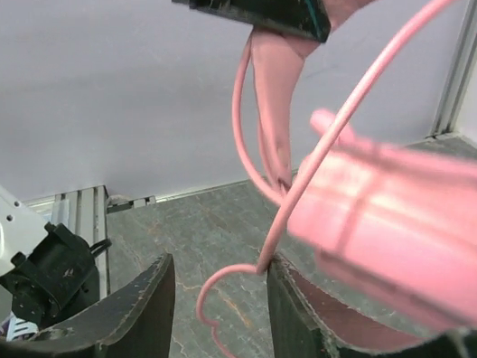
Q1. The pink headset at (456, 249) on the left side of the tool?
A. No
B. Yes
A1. A

